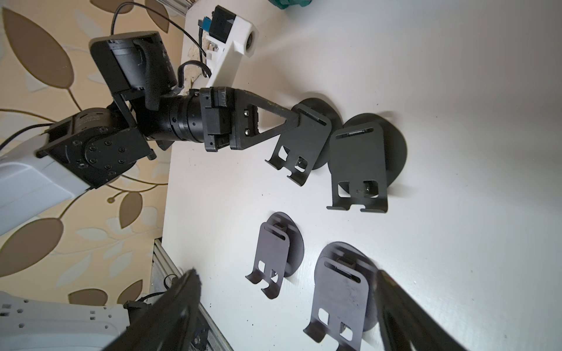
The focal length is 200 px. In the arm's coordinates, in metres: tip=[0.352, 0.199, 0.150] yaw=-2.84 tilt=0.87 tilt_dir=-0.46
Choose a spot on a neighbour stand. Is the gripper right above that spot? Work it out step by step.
Neighbour stand: pixel (362, 163)
Where the gripper would land: (379, 235)
Offset right in the picture ≈ -0.009 m
Offset up in the picture ≈ 0.069 m
Picture right, in the arm's axes = (cos(yaw), sin(yaw)) = (cos(-2.84), sin(-2.84)) = (-0.955, -0.297)
Picture up, in the arm's axes = (-sin(yaw), cos(yaw)) = (0.297, -0.955)
Move = offset right · picture right + offset up · picture up = -0.009 · (-0.955, -0.297) + 0.069 · (0.297, -0.955) = (0.029, -0.063) m
Goal = tip + move = (0.352, 0.199) + (0.029, -0.063) = (0.381, 0.136) m
Length of the move = √(0.029² + (-0.063)²) = 0.069 m
Lined up (within 0.02 m)? 0.069 ≥ 0.02, so no
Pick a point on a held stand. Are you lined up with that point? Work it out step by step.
Held stand: pixel (307, 138)
Where the gripper would land: (379, 235)
Offset right in the picture ≈ -0.076 m
Offset up in the picture ≈ 0.105 m
Picture right, in the arm's axes = (cos(yaw), sin(yaw)) = (cos(-2.84), sin(-2.84)) = (-0.955, -0.297)
Picture up, in the arm's axes = (-sin(yaw), cos(yaw)) = (0.297, -0.955)
Move = offset right · picture right + offset up · picture up = -0.076 · (-0.955, -0.297) + 0.105 · (0.297, -0.955) = (0.104, -0.078) m
Goal = tip + move = (0.352, 0.199) + (0.104, -0.078) = (0.456, 0.121) m
Length of the move = √(0.104² + (-0.078)²) = 0.130 m
Lined up (within 0.02 m)? 0.130 ≥ 0.02, so no
